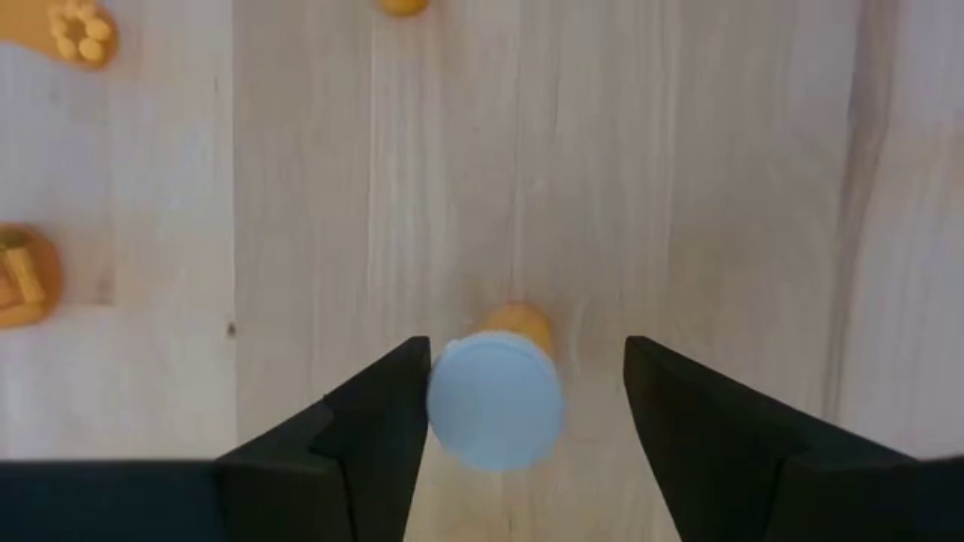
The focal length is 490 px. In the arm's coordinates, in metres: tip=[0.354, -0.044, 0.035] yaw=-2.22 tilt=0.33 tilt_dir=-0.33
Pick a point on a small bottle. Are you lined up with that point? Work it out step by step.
Small bottle: at (497, 395)
Where the gripper would land: (531, 360)
Error right in the image ≈ -0.005 m
Error up in the image ≈ -0.003 m
Image right, in the arm's axes = (cos(yaw), sin(yaw)) = (cos(-2.22), sin(-2.22)) = (-0.605, -0.797)
Image up, in the arm's axes = (-sin(yaw), cos(yaw)) = (0.797, -0.605)
Move = error right * image right + error up * image up = -0.005 * (-0.605, -0.797) + (-0.003) * (0.797, -0.605) = (0.001, 0.006) m
New position = tip + move = (0.354, -0.044) + (0.001, 0.006) = (0.355, -0.038) m
Distance to move = sqrt(0.001^2 + 0.006^2) = 0.006 m
Lined up (within 0.02 m)? 0.006 < 0.02, so yes
